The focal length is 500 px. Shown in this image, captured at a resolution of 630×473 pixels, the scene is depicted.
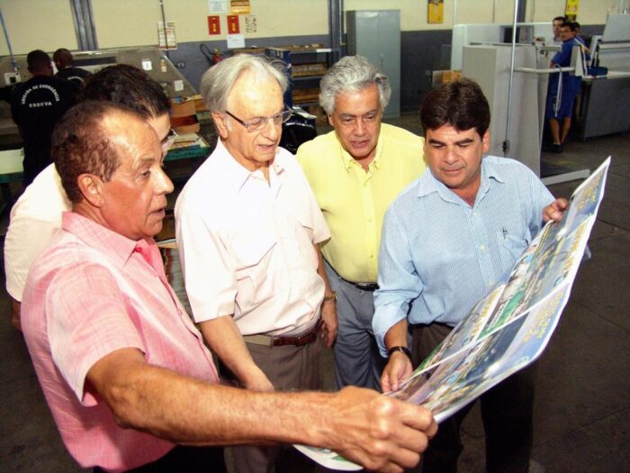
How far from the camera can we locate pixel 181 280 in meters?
2.17

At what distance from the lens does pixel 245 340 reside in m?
1.61

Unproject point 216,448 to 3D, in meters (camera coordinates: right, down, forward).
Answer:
(-0.29, 0.61, 1.45)

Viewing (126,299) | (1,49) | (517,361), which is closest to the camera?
(517,361)

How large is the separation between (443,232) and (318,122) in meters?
7.22

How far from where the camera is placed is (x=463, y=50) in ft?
17.2

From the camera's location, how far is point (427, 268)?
4.97 feet

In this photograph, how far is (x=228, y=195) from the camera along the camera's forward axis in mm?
1471

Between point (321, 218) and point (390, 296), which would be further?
point (321, 218)

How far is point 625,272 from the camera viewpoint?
12.0 feet

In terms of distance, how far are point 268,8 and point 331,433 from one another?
8517 mm

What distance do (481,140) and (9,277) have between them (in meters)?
1.50

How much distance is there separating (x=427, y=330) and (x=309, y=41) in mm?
7811

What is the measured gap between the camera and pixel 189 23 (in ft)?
25.6

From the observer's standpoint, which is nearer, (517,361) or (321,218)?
(517,361)

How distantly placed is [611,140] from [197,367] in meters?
7.86

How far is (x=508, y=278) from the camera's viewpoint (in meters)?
1.26

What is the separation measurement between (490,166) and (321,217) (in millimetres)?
603

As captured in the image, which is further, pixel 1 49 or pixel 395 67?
pixel 395 67

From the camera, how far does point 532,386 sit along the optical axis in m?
1.58

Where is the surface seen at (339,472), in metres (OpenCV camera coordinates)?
(0.11, 1.07, 2.25)

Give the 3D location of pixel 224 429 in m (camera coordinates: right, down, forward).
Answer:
(-0.13, 0.27, 0.70)

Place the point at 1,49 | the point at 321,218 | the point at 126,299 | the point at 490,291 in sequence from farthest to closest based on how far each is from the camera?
1. the point at 1,49
2. the point at 321,218
3. the point at 490,291
4. the point at 126,299
